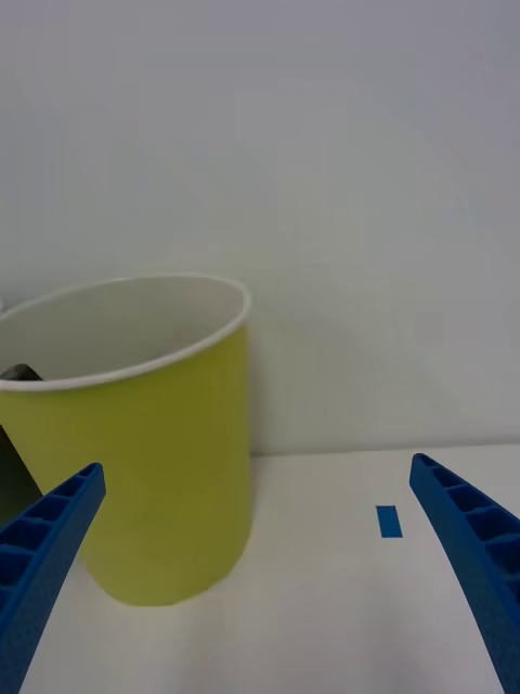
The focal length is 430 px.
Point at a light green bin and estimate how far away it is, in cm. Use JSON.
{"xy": [145, 455], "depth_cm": 26.8}
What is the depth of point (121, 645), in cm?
31.8
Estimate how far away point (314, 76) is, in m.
0.331
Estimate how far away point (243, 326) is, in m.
0.304
